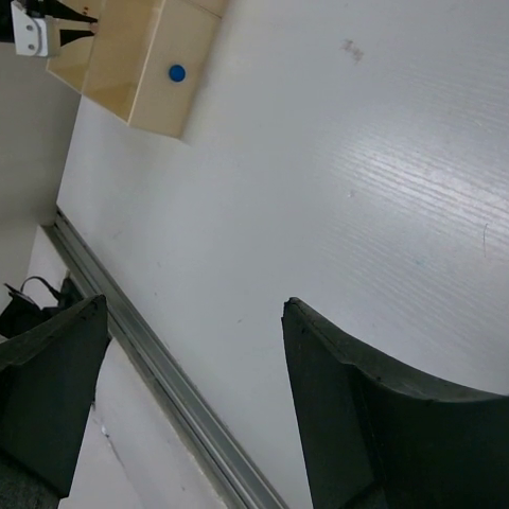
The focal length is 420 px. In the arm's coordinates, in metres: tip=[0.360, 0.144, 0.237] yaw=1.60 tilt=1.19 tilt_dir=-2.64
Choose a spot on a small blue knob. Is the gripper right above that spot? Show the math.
Small blue knob: at (177, 73)
Where the gripper would land: (437, 300)
Offset right in the image ~ -0.252 m
Offset up in the image ~ 0.258 m
Image right, in the arm's axes = (cos(yaw), sin(yaw)) = (cos(1.60), sin(1.60)) = (-0.029, 1.000)
Image up, in the arm's axes = (-sin(yaw), cos(yaw)) = (-1.000, -0.029)
Move = offset right * image right + offset up * image up = -0.252 * (-0.029, 1.000) + 0.258 * (-1.000, -0.029) = (-0.251, -0.259) m
Target = tip + move = (0.360, 0.144) + (-0.251, -0.259) = (0.109, -0.115) m
Distance to move = sqrt((-0.251)**2 + (-0.259)**2) = 0.361 m
Lined up (within 0.02 m)? 0.361 >= 0.02, so no
